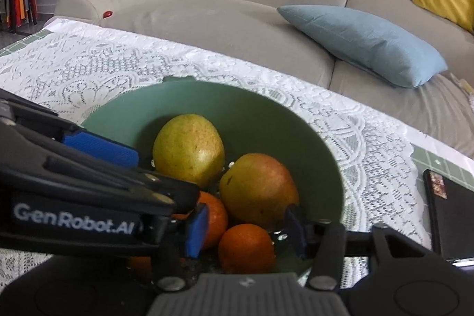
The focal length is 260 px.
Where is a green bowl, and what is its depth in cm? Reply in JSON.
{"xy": [250, 123], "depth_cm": 23.9}
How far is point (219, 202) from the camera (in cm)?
19.6
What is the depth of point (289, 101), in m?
0.401
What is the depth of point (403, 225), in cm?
25.0
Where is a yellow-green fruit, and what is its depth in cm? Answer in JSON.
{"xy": [187, 149], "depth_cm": 20.2}
